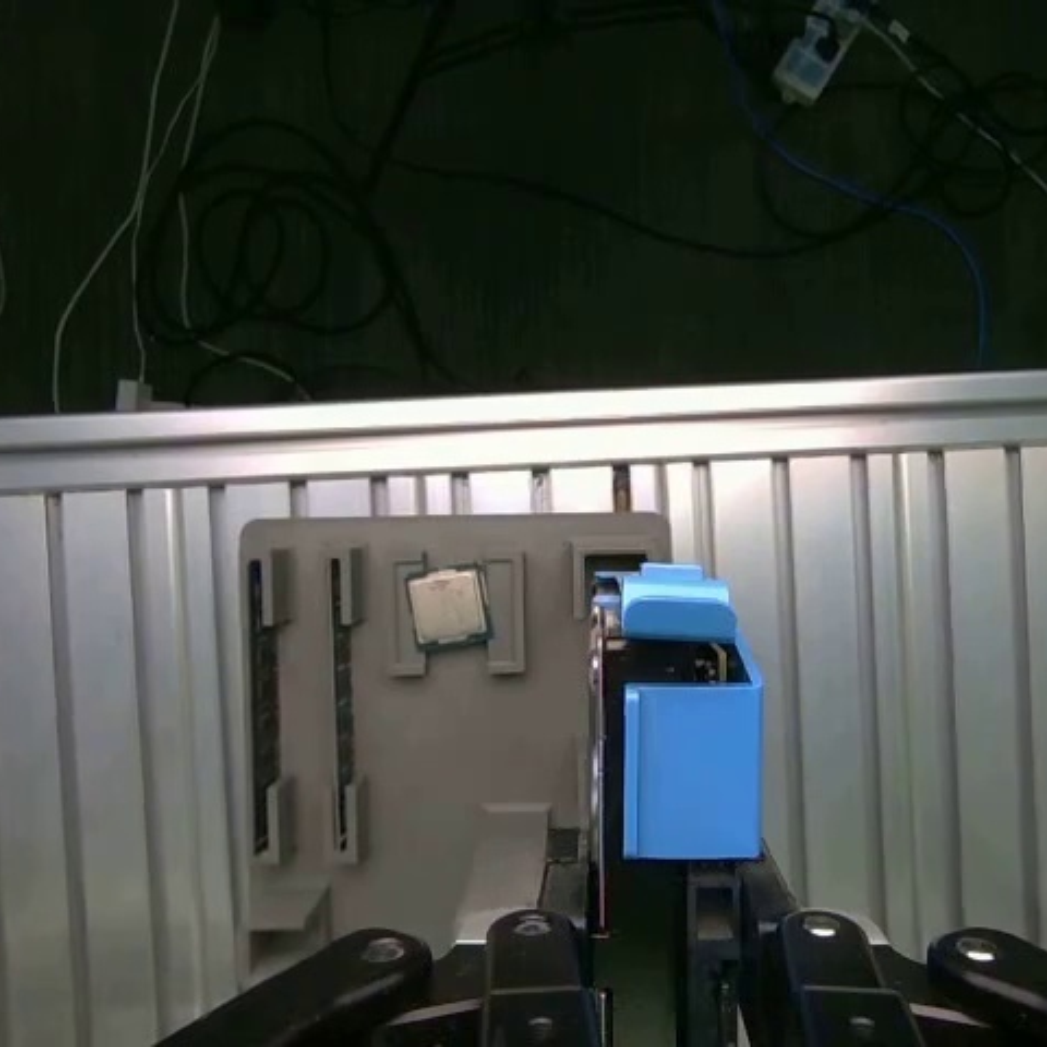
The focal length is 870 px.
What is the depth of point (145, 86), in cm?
125.2
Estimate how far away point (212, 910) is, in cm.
42.3
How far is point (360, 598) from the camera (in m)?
0.41
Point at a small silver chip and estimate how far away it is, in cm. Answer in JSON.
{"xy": [446, 598], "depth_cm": 40.6}
